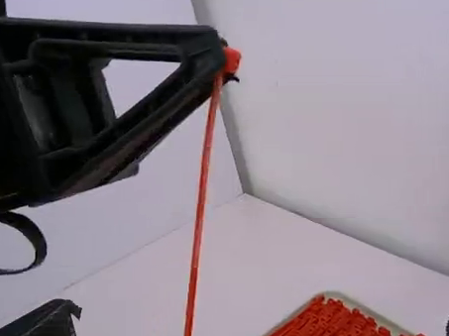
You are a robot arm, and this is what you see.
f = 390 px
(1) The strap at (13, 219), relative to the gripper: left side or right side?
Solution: left
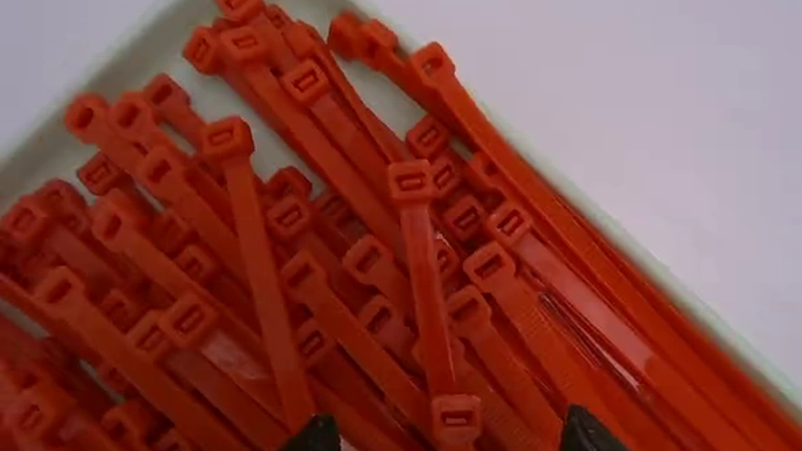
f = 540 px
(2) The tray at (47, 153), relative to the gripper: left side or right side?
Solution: left
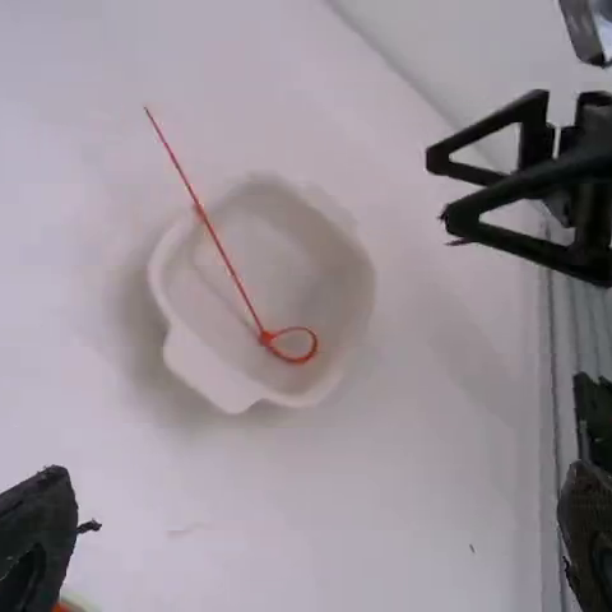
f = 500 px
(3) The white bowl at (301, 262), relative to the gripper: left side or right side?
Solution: left
